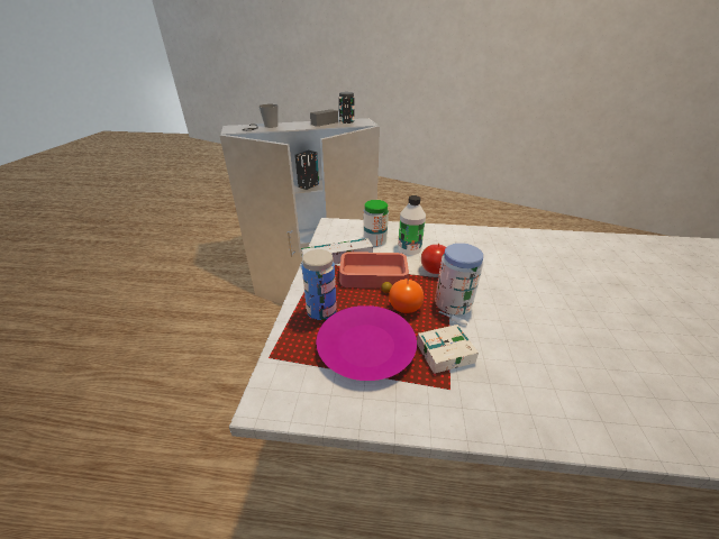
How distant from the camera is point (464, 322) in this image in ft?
2.26

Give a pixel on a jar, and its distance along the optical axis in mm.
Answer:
(375, 221), 900 mm

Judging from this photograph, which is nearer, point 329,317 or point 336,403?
point 336,403

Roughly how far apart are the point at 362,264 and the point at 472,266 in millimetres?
303

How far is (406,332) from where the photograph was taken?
65.8 centimetres

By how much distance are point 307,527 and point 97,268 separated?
212.8 centimetres

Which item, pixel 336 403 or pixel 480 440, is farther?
pixel 336 403

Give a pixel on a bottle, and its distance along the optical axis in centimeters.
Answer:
(411, 227), 86.8 centimeters

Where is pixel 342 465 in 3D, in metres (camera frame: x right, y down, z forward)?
(-0.064, 0.719, 1.248)

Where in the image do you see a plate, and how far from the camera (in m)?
(366, 343), 0.651 m

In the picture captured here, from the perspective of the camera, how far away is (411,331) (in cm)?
65.5

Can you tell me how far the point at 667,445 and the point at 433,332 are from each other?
370mm

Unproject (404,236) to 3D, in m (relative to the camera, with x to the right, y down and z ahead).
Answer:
(0.119, -0.087, 0.890)

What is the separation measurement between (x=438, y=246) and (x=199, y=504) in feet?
3.81

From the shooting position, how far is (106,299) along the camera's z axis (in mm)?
2007

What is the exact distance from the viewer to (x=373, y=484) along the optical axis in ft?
3.92

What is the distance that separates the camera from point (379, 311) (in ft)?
2.31

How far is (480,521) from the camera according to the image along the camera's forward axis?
1107mm

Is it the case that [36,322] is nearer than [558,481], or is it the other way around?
[558,481]

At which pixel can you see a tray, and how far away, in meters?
(372,266), 0.863 meters

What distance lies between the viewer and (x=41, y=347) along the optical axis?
1.70 metres
